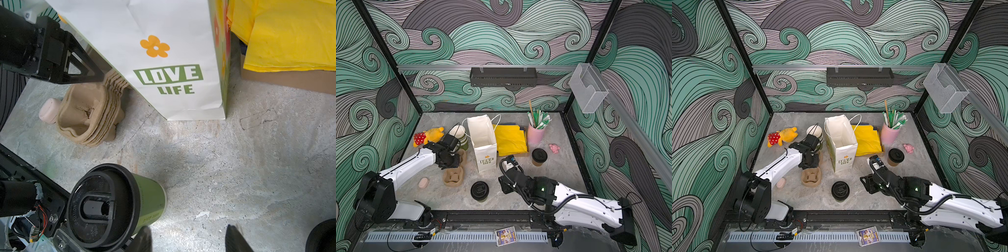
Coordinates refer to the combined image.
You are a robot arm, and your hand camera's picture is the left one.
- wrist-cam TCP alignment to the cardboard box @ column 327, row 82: right: 0.193 metres, up: 0.052 metres
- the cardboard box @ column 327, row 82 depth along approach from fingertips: 0.171 metres
